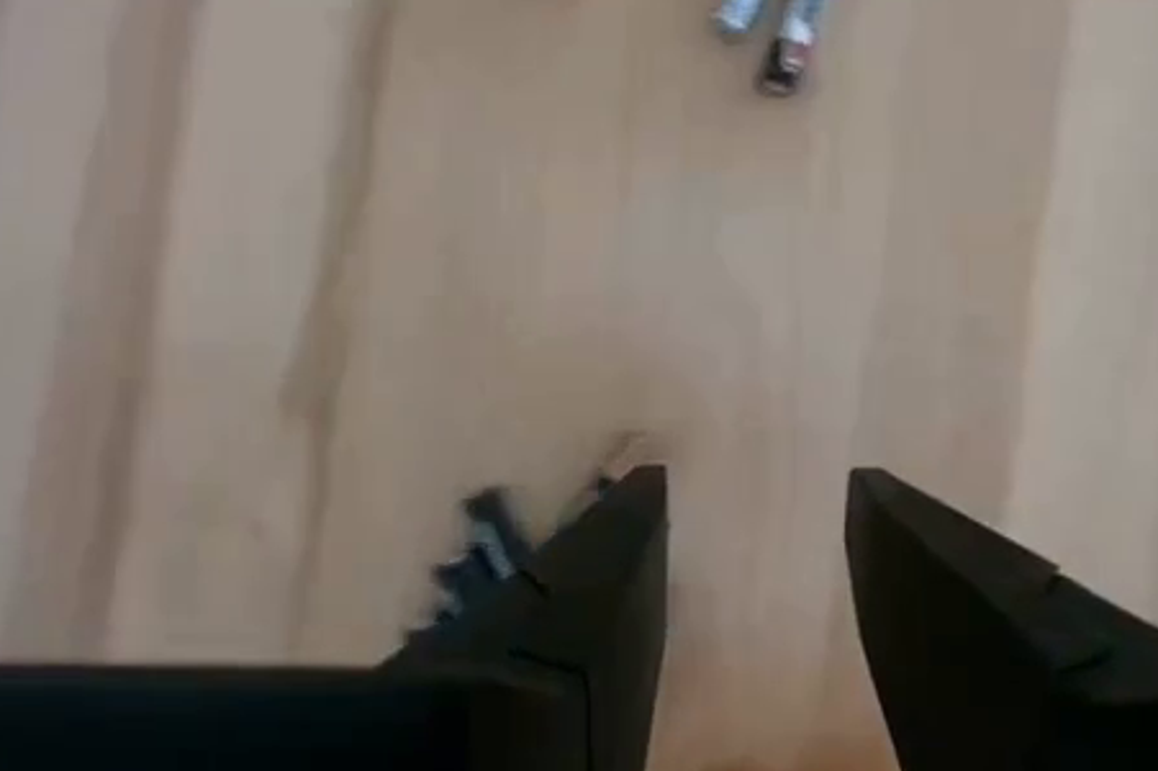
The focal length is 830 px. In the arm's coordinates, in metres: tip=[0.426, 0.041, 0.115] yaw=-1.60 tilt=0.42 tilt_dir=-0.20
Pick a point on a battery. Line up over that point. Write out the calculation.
Battery: at (786, 65)
Going straight down, the gripper lands at: (690, 439)
Gap right in the image ≈ 0.024 m
Gap up in the image ≈ 0.102 m
Image right, in the arm's axes = (cos(yaw), sin(yaw)) = (cos(-1.60), sin(-1.60)) = (-0.029, -1.000)
Image up, in the arm's axes = (-sin(yaw), cos(yaw)) = (1.000, -0.029)
Move = gap right · image right + gap up · image up = 0.024 · (-0.029, -1.000) + 0.102 · (1.000, -0.029) = (0.101, -0.027) m
New position = tip + move = (0.426, 0.041) + (0.101, -0.027) = (0.527, 0.014) m
Distance to move = √(0.101² + (-0.027)²) = 0.105 m
Lined up before moving (within 0.02 m)? 0.105 ≥ 0.02, so no
